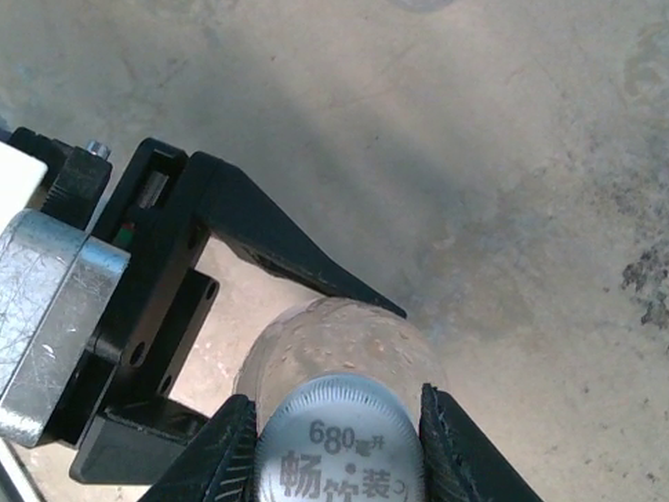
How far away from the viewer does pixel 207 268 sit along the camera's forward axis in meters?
0.361

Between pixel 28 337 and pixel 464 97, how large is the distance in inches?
13.10

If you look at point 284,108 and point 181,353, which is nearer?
point 181,353

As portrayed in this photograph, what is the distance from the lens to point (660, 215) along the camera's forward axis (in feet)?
1.162

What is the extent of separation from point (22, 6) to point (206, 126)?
0.177m

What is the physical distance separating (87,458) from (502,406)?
25.9 centimetres

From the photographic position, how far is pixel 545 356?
0.343m

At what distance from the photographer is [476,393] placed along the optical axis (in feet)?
1.120

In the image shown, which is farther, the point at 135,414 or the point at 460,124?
the point at 460,124

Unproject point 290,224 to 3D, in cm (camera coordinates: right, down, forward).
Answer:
(-1.4, -0.9, 17.4)

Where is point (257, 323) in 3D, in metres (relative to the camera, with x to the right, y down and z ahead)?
(-0.050, 0.047, 0.354)

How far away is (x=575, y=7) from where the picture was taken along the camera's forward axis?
1.246 ft

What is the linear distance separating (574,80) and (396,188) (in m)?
0.146

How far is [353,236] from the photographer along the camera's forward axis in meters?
0.361

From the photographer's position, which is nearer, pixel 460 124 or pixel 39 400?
pixel 39 400

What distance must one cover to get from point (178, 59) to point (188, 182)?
256mm

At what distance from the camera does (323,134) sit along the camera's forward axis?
373 mm

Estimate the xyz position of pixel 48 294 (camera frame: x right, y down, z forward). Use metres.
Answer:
(-0.054, 0.008, 0.102)

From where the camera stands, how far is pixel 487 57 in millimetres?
377

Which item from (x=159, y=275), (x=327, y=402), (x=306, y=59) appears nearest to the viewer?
(x=327, y=402)

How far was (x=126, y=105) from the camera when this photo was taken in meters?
0.382

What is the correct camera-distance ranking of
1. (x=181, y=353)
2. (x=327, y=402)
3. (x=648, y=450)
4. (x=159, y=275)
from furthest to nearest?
1. (x=648, y=450)
2. (x=181, y=353)
3. (x=159, y=275)
4. (x=327, y=402)
